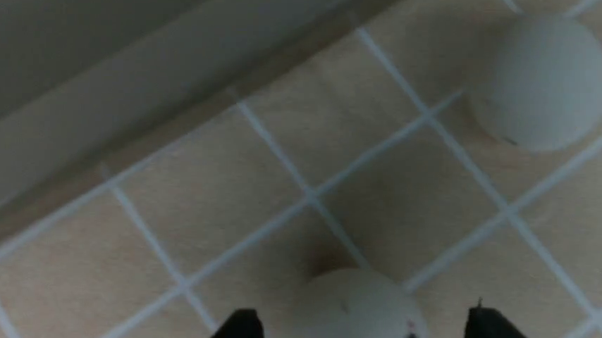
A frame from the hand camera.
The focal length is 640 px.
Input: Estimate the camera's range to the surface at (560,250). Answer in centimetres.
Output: approx. 18.9cm
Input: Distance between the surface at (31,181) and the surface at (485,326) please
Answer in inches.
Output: approx. 3.1in
